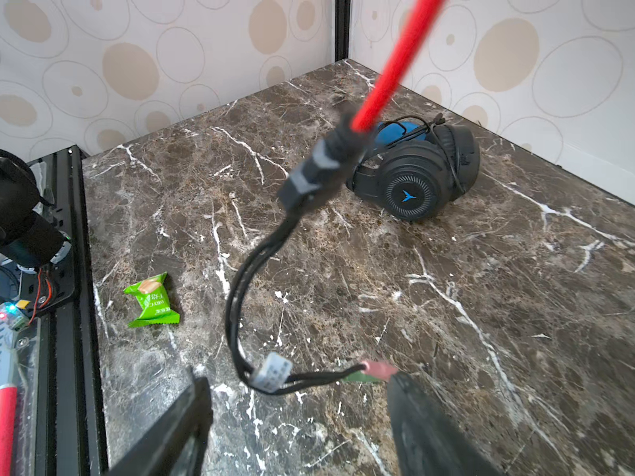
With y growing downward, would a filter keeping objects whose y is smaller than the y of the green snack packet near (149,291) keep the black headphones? yes
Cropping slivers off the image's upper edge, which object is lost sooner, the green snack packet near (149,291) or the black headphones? the black headphones
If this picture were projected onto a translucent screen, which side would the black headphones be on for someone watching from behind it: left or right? left
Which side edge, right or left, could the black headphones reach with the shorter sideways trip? right
